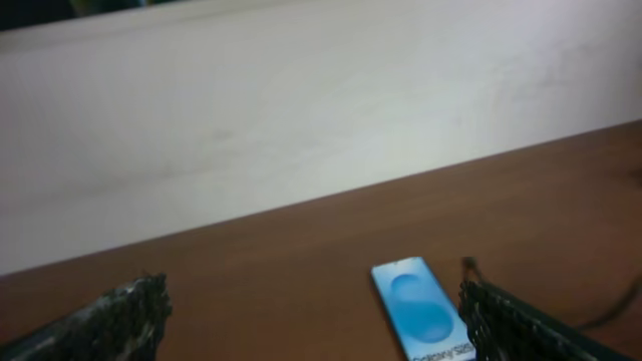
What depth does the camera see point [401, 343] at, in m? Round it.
It's 0.35 m away.
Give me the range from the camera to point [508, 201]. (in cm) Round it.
It's about 55 cm away.
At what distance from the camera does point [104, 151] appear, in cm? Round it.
56 cm, roughly.
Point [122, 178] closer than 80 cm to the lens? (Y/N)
Y
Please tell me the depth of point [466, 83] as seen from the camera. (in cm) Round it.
It's about 63 cm away.
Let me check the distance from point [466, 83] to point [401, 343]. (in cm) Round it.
Roughly 50 cm in a straight line.
